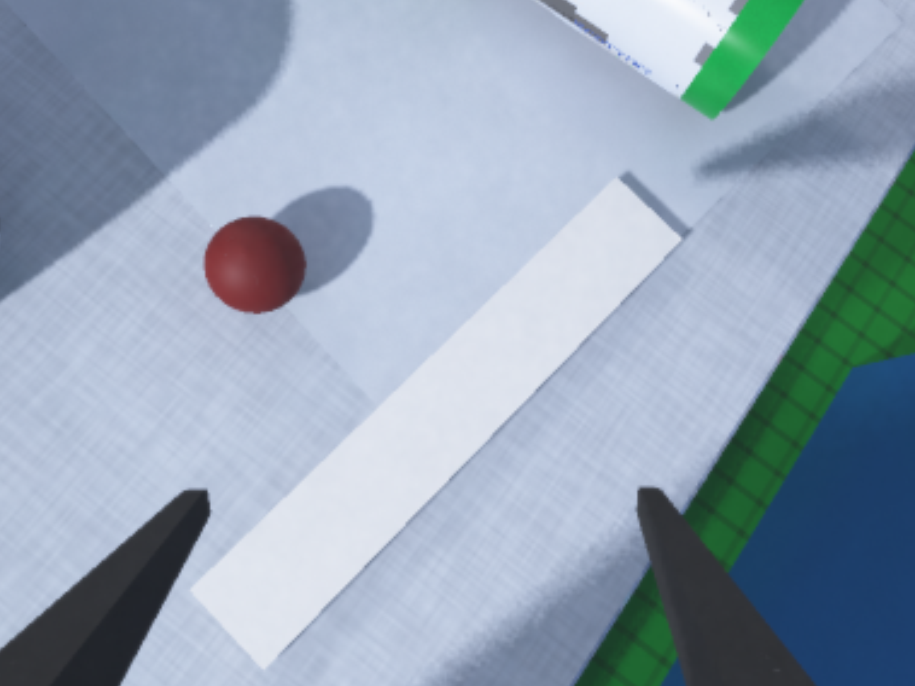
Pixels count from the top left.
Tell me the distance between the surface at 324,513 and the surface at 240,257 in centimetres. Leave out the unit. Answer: 8.8
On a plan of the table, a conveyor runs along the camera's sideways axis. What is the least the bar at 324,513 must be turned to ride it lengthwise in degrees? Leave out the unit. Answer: 45
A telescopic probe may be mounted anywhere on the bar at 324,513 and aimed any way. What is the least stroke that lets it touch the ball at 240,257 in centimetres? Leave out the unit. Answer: 4.7
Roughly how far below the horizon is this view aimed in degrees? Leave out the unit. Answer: 80
